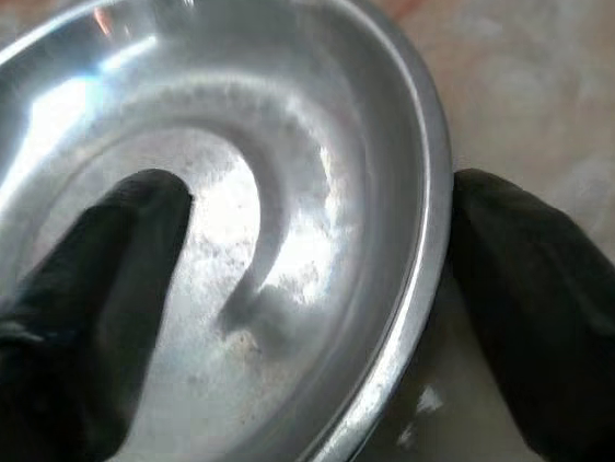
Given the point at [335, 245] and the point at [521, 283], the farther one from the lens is the point at [335, 245].
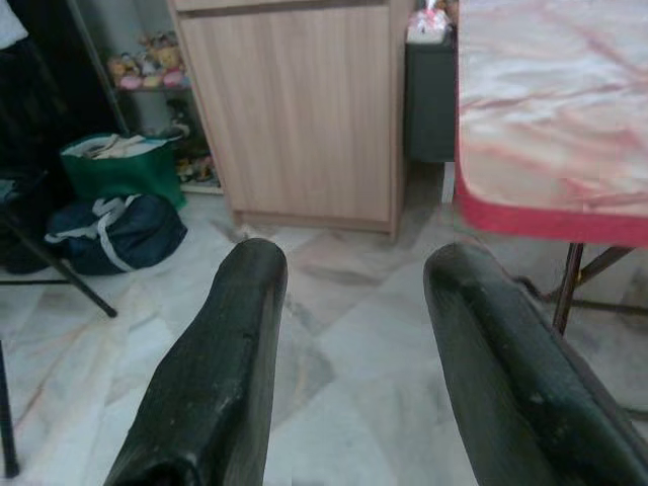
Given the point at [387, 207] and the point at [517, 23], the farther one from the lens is the point at [387, 207].
